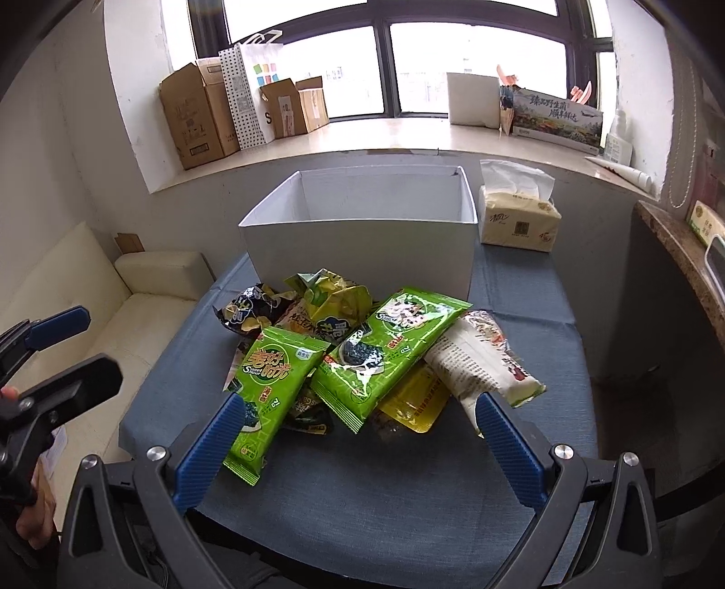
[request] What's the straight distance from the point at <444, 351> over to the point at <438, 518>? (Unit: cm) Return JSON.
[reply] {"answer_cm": 14.6}
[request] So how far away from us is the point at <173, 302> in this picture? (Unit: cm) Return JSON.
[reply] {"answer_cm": 87.5}
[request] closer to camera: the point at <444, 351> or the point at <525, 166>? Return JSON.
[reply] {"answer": "point at <444, 351>"}
